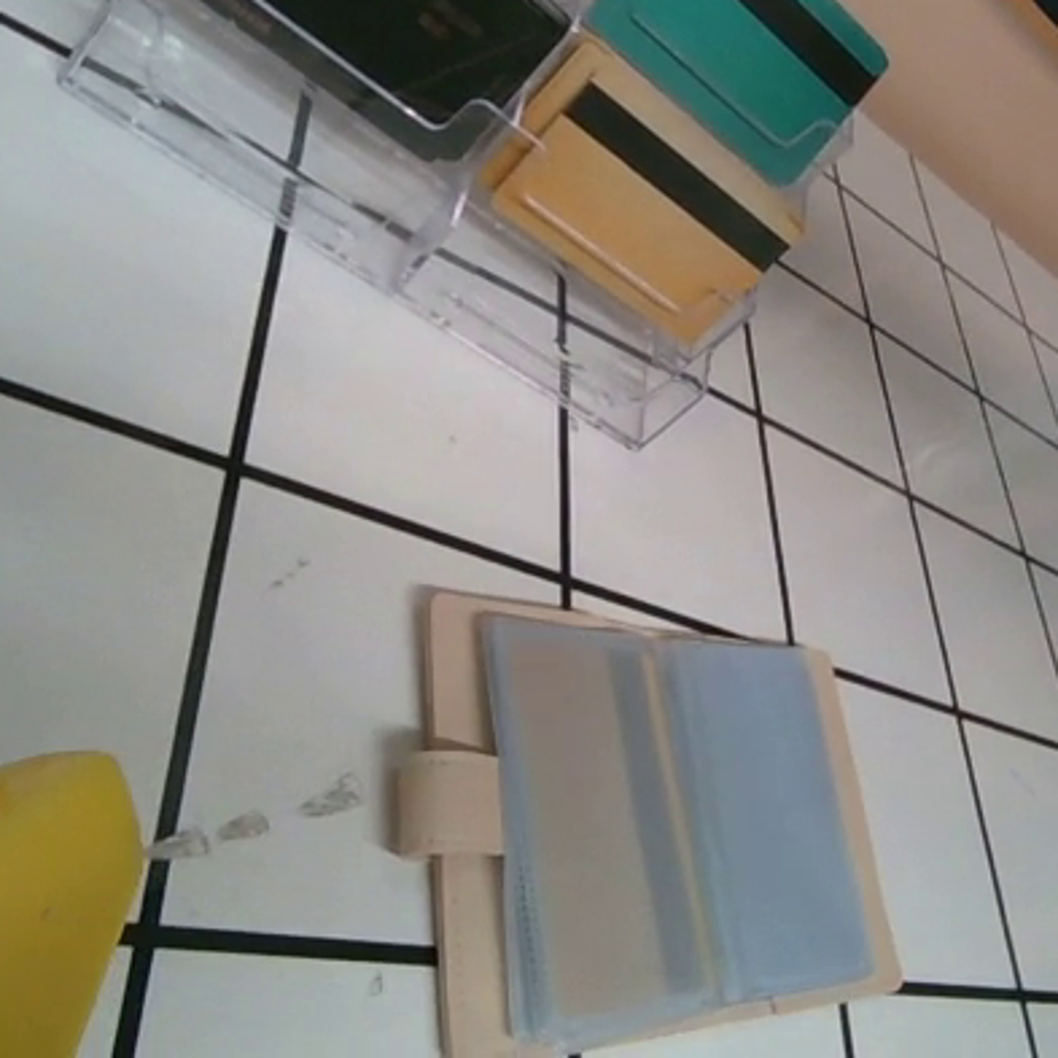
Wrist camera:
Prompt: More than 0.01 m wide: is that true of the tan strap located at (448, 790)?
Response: yes

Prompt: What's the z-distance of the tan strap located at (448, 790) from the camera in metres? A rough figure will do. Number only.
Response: 0.23

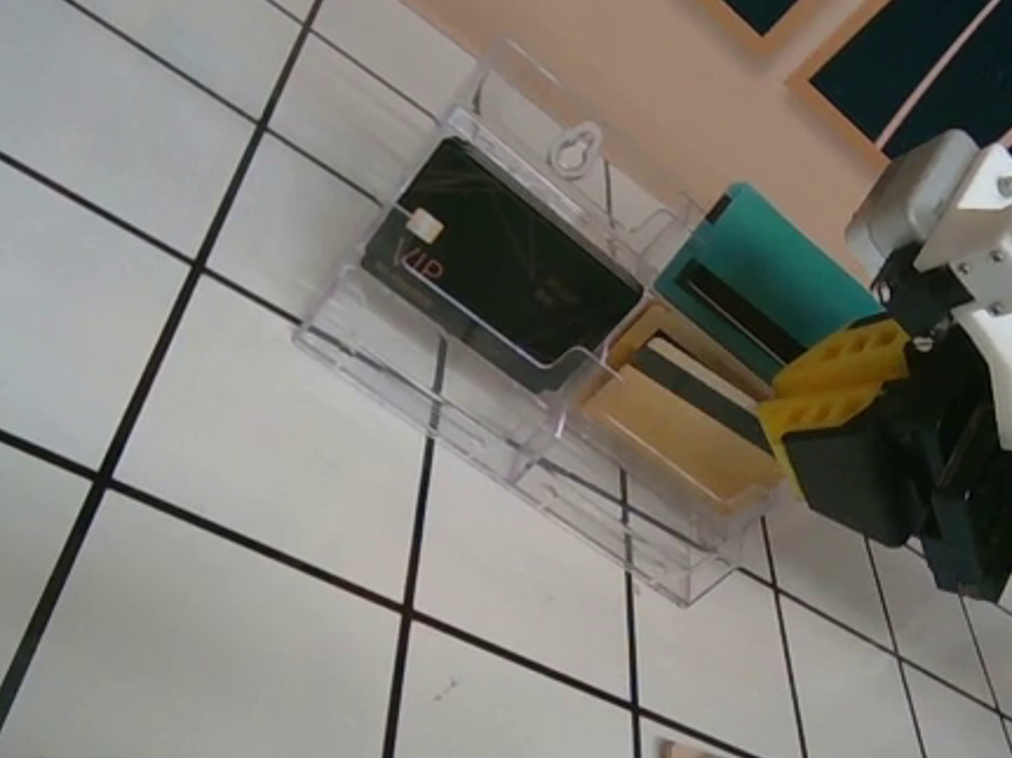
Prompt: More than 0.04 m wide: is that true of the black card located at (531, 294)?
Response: yes

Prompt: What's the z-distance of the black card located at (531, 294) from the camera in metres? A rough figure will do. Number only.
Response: 0.35

